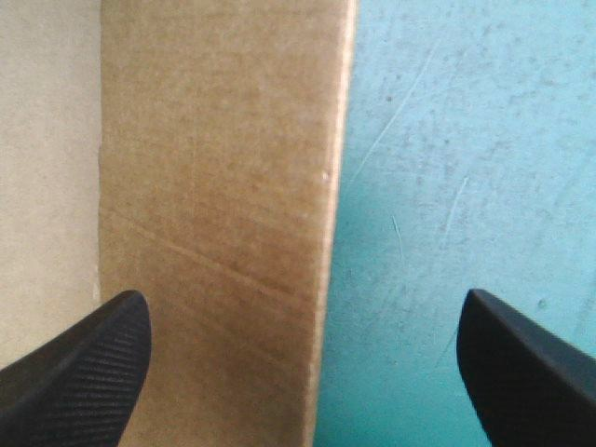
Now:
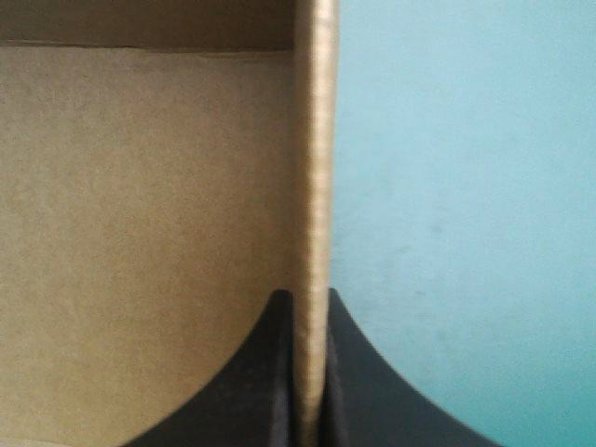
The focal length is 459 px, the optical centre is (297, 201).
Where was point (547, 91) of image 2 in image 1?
out of view
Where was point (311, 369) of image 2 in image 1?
moved
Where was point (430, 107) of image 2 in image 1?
out of view
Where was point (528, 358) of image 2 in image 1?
out of view
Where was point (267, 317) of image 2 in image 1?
on the gripper
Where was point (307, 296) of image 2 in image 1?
moved
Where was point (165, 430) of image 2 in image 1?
on the gripper
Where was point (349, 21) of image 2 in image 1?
out of view
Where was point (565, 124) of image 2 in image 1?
out of view
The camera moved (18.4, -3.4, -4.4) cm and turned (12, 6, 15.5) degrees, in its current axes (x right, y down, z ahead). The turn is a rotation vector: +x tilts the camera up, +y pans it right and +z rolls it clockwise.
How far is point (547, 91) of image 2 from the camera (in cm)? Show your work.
Match in image 1: out of view, so can't triangulate
Depth by eye ≈ 29.1 cm
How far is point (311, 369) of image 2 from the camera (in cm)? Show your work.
Match in image 1: it moved, so can't triangulate
Depth by eye ≈ 7.9 cm
